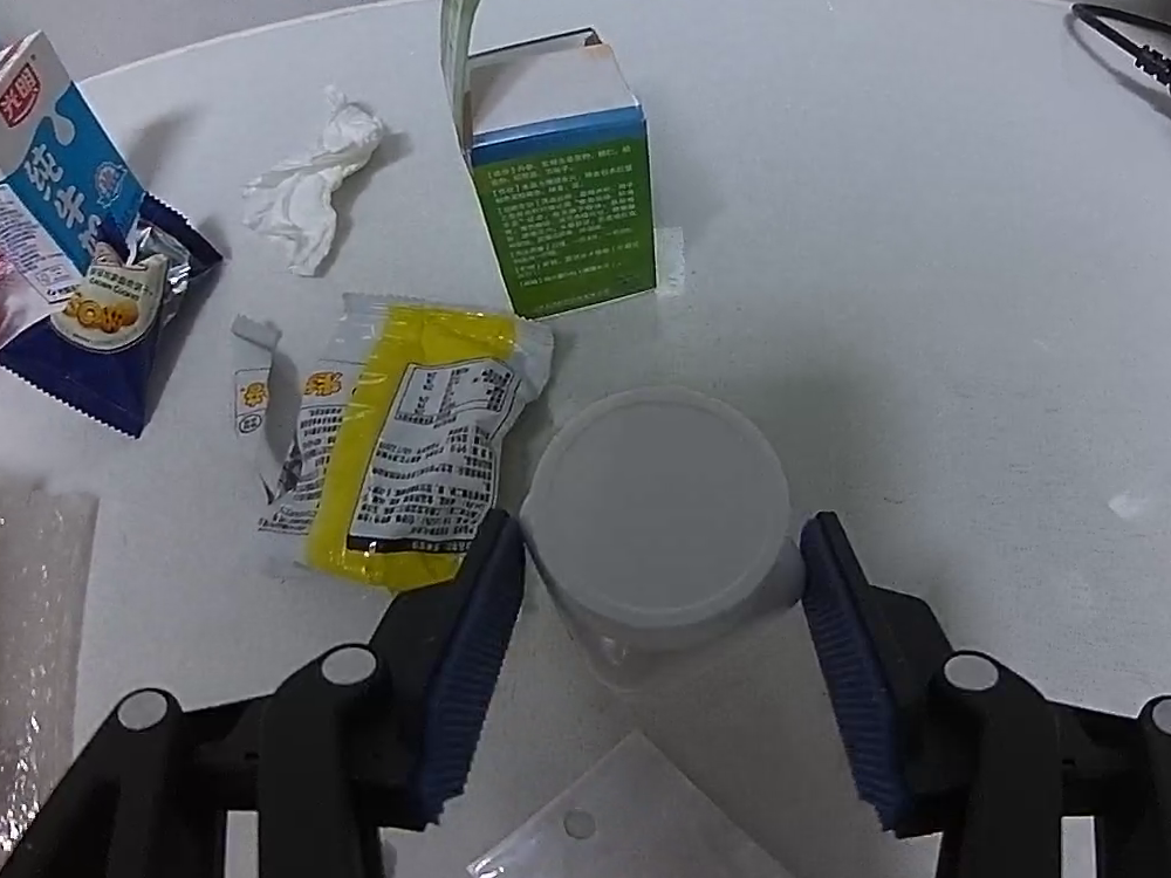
For my lab report, what is the width of the white lidded plastic cup in inches? Answer: Approximately 1.5 inches.
Is a blue snack bag visible? Reply YES or NO. Answer: YES.
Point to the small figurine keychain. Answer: Not visible.
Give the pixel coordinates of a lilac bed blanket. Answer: Not found.
